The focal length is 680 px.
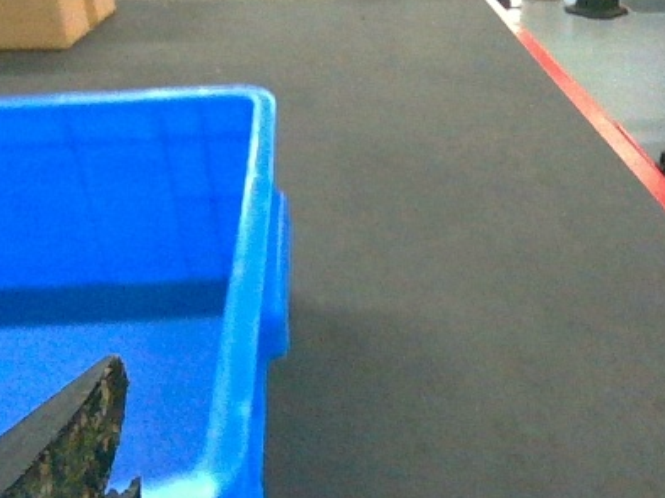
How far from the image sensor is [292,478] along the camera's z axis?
16.05 inches

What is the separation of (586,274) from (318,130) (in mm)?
393

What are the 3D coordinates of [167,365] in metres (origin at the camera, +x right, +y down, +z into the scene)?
(-0.115, 0.081, 0.474)

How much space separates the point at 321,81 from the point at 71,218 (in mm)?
560

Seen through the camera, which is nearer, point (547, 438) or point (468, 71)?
point (547, 438)

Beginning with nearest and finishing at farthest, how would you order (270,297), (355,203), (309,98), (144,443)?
(270,297) < (144,443) < (355,203) < (309,98)

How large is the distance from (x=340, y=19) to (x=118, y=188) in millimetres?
884

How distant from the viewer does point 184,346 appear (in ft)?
1.60

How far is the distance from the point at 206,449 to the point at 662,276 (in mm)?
494

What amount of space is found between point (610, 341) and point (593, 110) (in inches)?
17.60

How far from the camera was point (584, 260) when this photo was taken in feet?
1.97

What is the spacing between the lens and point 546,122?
2.809ft

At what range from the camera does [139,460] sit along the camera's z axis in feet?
1.34

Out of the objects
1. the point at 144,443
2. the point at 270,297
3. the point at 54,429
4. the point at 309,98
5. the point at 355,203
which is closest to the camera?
the point at 54,429

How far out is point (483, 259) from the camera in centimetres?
60.3

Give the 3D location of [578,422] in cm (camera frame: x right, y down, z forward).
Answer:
(16.0, 11.4, 44.2)

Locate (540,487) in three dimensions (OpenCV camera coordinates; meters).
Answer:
(0.123, 0.141, 0.401)

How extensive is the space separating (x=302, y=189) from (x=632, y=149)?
38.1cm

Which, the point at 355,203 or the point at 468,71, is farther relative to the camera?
the point at 468,71

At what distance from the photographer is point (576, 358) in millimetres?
493

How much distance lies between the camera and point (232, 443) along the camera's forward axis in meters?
0.22

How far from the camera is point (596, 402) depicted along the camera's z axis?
456 mm
